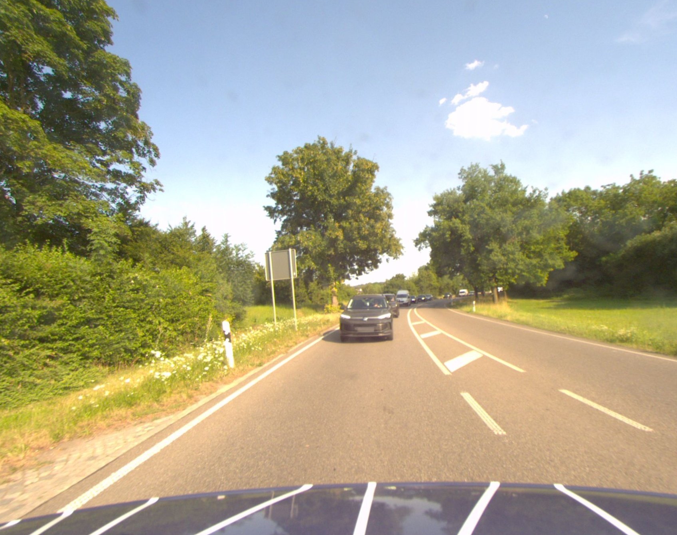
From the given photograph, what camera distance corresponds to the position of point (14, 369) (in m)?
6.57

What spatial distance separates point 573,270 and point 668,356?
191 ft

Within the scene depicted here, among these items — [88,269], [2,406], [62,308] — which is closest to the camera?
[2,406]

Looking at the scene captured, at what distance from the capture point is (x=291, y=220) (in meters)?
33.9

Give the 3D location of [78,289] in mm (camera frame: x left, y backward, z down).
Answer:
(5507, -8364, 525)

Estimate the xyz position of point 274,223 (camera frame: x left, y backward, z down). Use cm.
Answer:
(555, -3409, -386)

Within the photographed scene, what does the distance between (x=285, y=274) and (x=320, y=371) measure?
8735 mm

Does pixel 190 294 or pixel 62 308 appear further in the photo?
pixel 190 294

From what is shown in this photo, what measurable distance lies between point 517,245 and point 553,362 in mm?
30684

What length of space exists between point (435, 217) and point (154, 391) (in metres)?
41.0

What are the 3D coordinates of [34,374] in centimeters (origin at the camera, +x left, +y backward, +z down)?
(536, -687, 194)

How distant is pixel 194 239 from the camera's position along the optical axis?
21472mm

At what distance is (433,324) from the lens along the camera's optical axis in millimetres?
19047

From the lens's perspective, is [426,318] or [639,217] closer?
[426,318]

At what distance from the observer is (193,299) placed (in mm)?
13133

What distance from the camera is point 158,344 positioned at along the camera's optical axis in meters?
10.3

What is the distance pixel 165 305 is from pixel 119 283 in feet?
3.75

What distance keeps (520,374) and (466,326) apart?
11086 millimetres

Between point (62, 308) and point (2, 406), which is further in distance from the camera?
point (62, 308)

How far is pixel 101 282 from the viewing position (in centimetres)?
928

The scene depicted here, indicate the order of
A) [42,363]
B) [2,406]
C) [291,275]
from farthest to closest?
1. [291,275]
2. [42,363]
3. [2,406]

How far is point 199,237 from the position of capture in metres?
21.4

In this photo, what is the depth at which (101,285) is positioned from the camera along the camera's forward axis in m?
9.29
